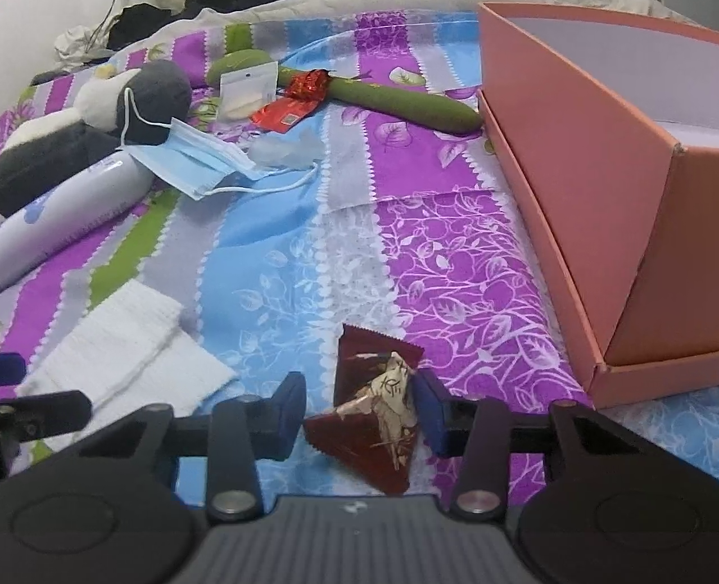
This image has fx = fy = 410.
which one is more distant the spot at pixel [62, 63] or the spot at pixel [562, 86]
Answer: The spot at pixel [62, 63]
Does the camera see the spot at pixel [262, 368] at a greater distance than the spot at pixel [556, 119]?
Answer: Yes
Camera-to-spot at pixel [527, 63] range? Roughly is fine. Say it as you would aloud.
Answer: Nineteen centimetres
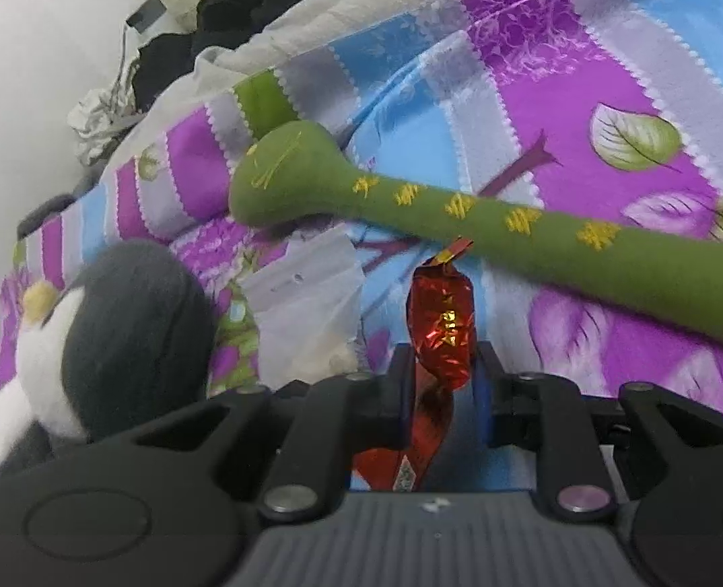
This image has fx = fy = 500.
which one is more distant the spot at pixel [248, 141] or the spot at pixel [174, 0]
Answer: The spot at pixel [174, 0]
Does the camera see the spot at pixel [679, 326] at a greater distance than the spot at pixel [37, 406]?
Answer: No
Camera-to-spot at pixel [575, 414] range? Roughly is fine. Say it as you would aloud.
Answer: Eight centimetres
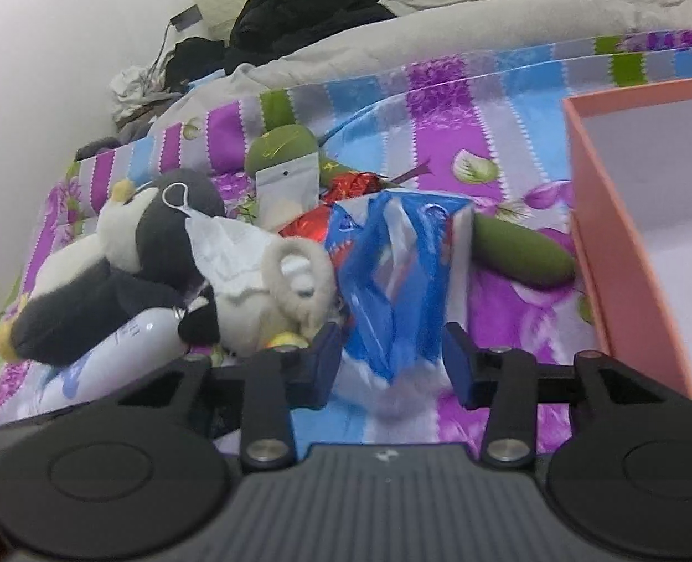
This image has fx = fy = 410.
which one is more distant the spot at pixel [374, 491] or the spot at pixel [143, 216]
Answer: The spot at pixel [143, 216]
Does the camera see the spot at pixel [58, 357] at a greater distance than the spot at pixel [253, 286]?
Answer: Yes
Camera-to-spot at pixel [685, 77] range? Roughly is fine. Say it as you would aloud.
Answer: Thirty-three centimetres
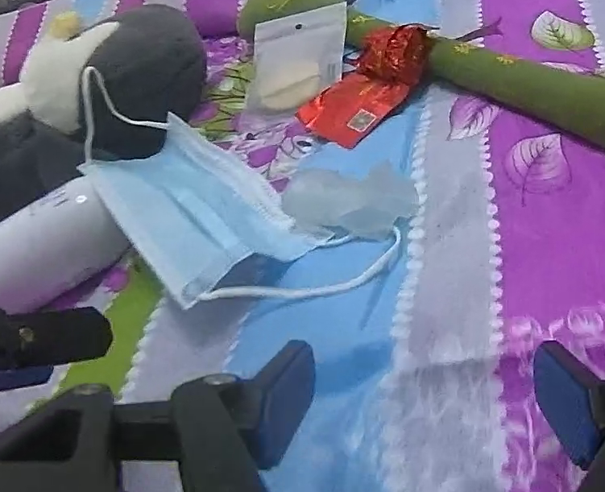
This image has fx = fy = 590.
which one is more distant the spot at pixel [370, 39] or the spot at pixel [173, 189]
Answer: The spot at pixel [370, 39]
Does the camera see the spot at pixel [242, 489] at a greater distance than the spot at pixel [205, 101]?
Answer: No
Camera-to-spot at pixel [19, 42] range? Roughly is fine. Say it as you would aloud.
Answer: Seventy-four centimetres
